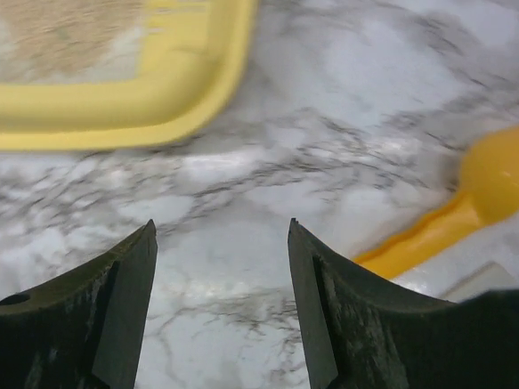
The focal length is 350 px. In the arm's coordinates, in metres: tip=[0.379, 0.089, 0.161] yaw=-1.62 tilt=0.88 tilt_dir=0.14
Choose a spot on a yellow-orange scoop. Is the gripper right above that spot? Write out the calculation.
Yellow-orange scoop: pixel (486, 198)
Where the gripper would land: (269, 206)
Offset right in the picture ~ 0.149 m
Offset up in the picture ~ 0.008 m
Picture right, in the arm's axes = (cos(yaw), sin(yaw)) = (cos(-1.62), sin(-1.62)) = (-0.049, -0.999)
Picture up, in the arm's axes = (-sin(yaw), cos(yaw)) = (0.999, -0.049)
Move = offset right * picture right + offset up * picture up = 0.149 * (-0.049, -0.999) + 0.008 * (0.999, -0.049) = (0.001, -0.149) m
Target = tip + move = (0.379, 0.089) + (0.001, -0.149) = (0.380, -0.060) m
Distance to move = sqrt(0.001**2 + (-0.149)**2) = 0.149 m
Lined up (within 0.02 m)? 0.149 >= 0.02, so no
